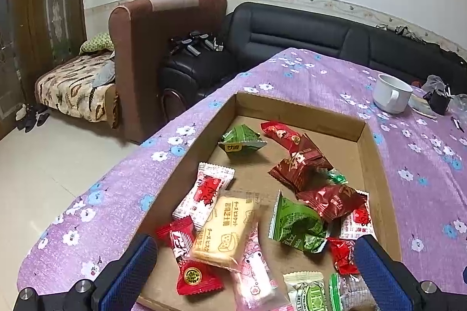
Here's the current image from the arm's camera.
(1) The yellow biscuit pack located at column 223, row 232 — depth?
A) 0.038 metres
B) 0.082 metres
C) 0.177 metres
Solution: C
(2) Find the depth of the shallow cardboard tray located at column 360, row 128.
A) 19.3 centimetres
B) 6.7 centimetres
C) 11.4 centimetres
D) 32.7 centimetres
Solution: D
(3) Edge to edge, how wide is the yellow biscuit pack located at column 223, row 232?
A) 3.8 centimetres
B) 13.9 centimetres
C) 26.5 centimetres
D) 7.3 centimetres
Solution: A
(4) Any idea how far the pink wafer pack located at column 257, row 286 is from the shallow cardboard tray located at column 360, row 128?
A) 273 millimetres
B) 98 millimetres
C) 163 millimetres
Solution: A
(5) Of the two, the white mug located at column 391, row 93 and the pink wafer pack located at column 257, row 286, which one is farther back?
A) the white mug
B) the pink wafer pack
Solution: A
